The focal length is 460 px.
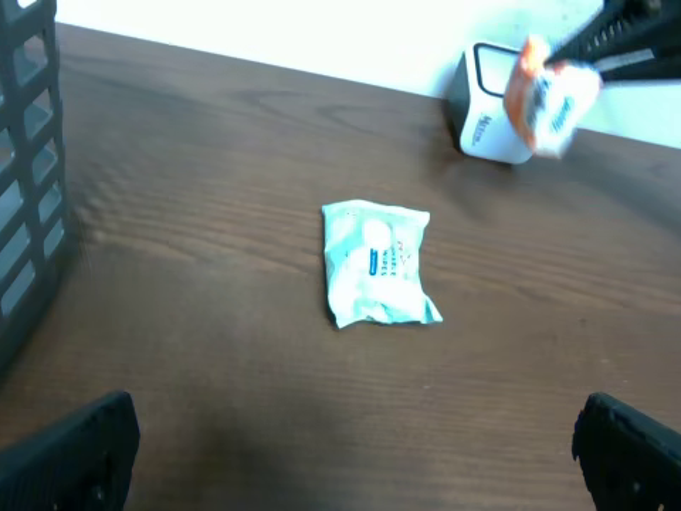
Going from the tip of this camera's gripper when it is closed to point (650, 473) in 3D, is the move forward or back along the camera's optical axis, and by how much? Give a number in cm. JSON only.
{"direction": "back", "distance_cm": 2.3}

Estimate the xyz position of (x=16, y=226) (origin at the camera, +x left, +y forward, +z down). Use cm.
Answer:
(13.4, 19.2, -1.2)

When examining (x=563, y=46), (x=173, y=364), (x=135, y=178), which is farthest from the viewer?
(x=135, y=178)

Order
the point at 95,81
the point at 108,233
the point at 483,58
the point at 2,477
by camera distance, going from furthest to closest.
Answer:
the point at 483,58
the point at 95,81
the point at 108,233
the point at 2,477

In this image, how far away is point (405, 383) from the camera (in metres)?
0.275

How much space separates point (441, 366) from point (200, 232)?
7.39 inches

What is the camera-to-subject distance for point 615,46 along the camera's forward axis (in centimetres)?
26.0

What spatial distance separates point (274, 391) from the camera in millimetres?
253

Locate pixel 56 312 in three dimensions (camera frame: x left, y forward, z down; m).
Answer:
(0.157, 0.257, 0.032)

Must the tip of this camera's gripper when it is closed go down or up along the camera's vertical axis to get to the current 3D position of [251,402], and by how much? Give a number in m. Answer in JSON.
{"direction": "down", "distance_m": 0.044}

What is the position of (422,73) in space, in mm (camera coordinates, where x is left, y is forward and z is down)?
(-102, 570, -227)

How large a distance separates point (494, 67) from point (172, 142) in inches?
13.40

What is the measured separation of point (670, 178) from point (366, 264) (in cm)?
51.6

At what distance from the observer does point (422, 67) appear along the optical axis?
56.5cm

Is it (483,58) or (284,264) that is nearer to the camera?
(284,264)

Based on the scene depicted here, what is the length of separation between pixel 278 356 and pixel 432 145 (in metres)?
0.322

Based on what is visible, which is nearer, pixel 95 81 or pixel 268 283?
pixel 268 283

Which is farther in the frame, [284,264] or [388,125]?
[388,125]

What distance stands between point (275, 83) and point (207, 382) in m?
0.378

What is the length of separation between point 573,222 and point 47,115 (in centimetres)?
44.0

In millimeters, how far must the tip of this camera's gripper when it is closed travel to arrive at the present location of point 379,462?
160

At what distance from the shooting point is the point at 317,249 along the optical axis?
342 mm

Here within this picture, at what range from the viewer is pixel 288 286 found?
31.0cm

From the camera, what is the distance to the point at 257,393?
250 millimetres

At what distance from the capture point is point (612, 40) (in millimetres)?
261

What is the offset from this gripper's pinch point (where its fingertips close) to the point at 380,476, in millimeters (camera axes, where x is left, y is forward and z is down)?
(-19, 136, 78)

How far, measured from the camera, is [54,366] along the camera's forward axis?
0.236 m
